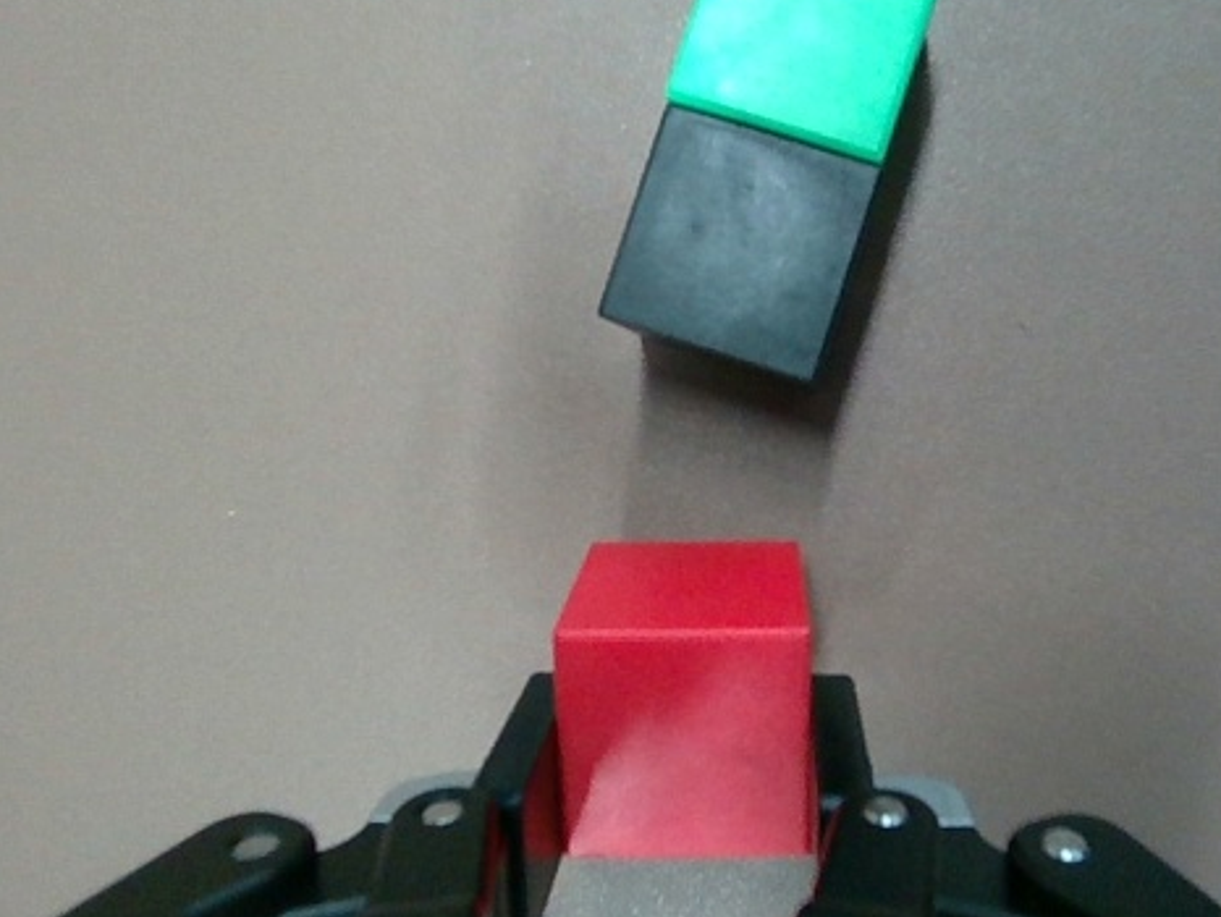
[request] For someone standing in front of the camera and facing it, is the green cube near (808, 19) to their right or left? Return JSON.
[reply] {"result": "left"}
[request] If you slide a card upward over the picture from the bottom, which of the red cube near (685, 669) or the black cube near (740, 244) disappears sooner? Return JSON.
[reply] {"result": "the red cube"}
